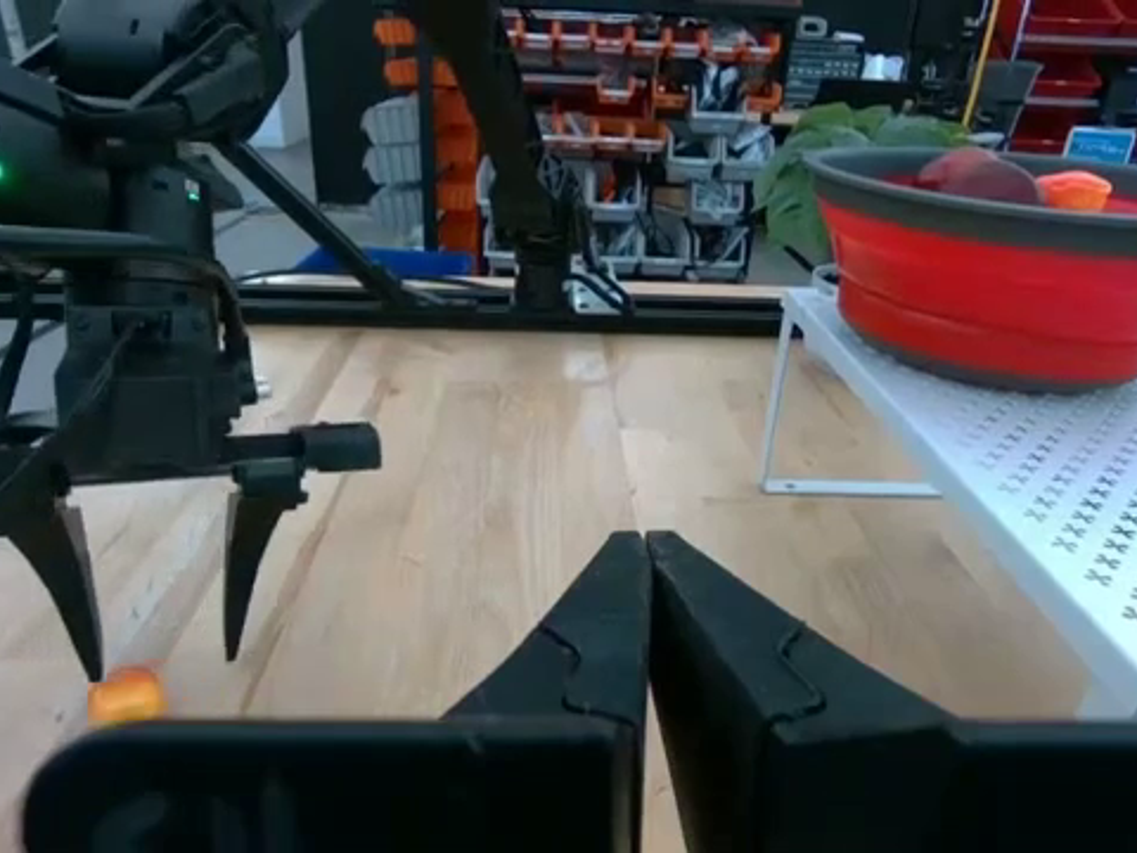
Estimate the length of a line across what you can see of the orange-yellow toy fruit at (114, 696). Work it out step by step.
Actual span ≈ 3.1 cm
Endpoints: (89, 699), (162, 691)
Span in the image = sqrt((162 - 89)^2 + (699 - 691)^2) = 73 px
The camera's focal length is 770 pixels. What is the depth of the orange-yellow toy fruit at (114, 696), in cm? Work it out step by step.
Distance = focal length * actual span / span in the image = 770 * 3.1 / 73 = 32.7 cm
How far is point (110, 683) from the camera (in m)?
0.328
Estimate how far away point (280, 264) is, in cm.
348.1
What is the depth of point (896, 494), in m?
0.515
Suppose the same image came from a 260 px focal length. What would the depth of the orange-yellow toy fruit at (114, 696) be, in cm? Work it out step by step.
Distance = focal length * actual span / span in the image = 260 * 3.1 / 73 = 11.0 cm
